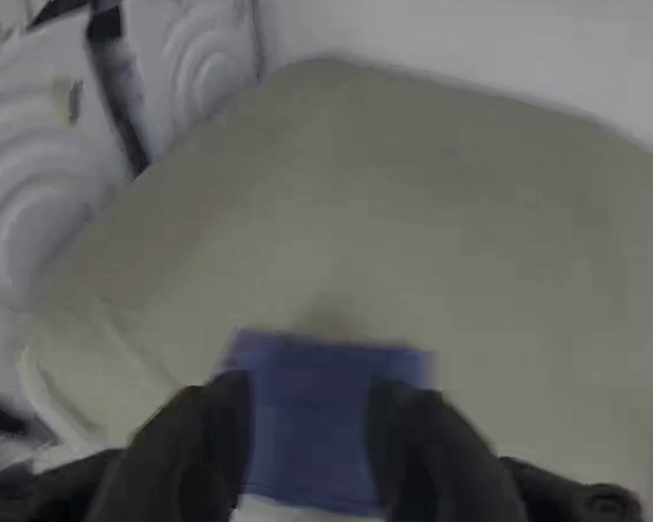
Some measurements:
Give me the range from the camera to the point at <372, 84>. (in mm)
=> 830
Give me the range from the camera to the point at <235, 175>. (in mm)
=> 559
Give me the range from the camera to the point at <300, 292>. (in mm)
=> 409
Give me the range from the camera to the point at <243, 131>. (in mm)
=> 658
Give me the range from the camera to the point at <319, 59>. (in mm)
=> 983
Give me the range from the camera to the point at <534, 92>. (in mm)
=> 878
